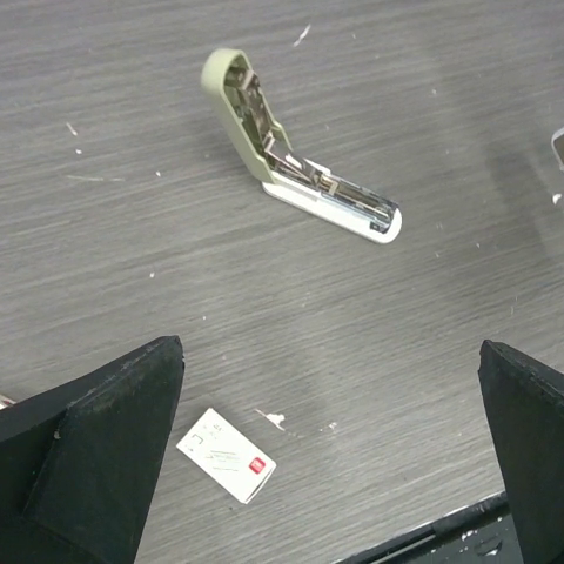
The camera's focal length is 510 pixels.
What's the approach distance from the fingertips to the tiny white box near x=226, y=455?
[1] 0.2 inches
[2] 0.4 inches
[3] 0.8 inches
[4] 1.5 inches
-> 4
Check whether the tiny white box near x=226, y=455 lies right of the TCP.
[1] No
[2] Yes
-> 1
